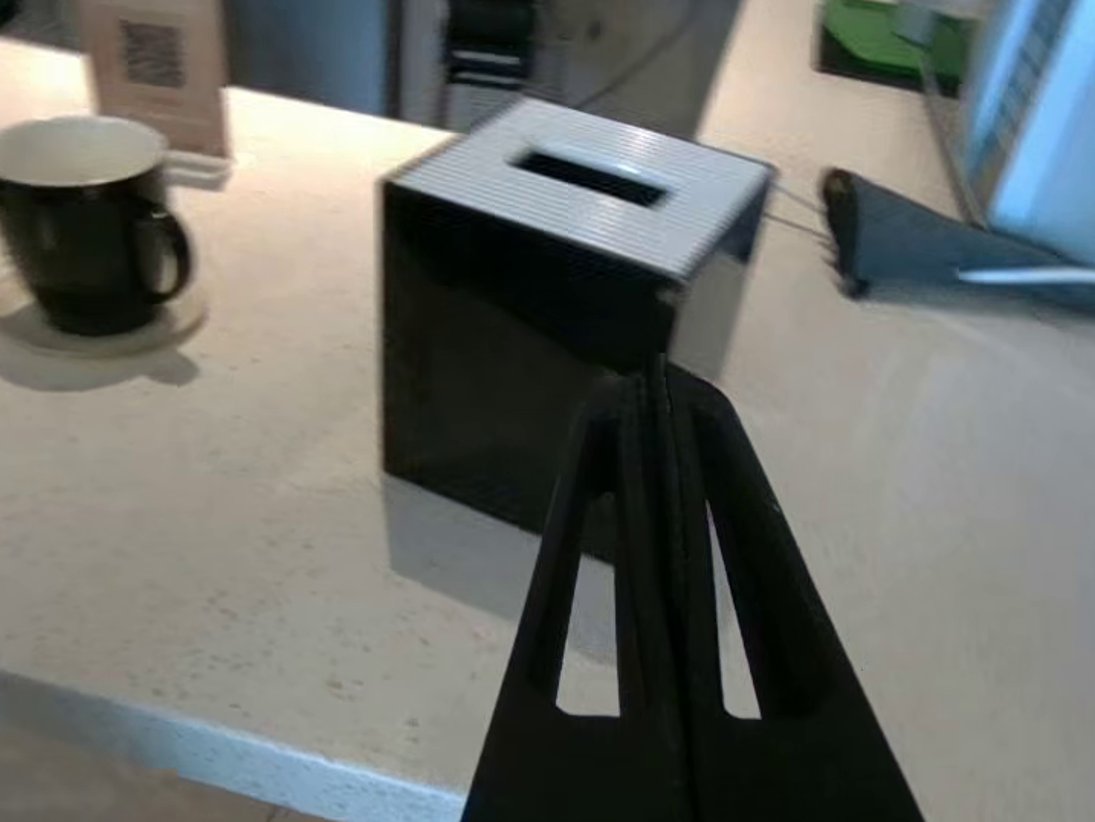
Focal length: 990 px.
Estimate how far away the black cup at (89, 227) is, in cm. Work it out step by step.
Physical size: about 11.8 cm
Opposite edges: (64, 117), (113, 333)
Size in the image = sqrt((113 - 64)^2 + (333 - 117)^2) = 221 px
Distance = focal length * physical size / size in the image = 990 * 11.8 / 221 = 52.9 cm
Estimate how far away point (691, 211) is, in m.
0.397
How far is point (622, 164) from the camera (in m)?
0.422
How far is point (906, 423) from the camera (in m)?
0.569
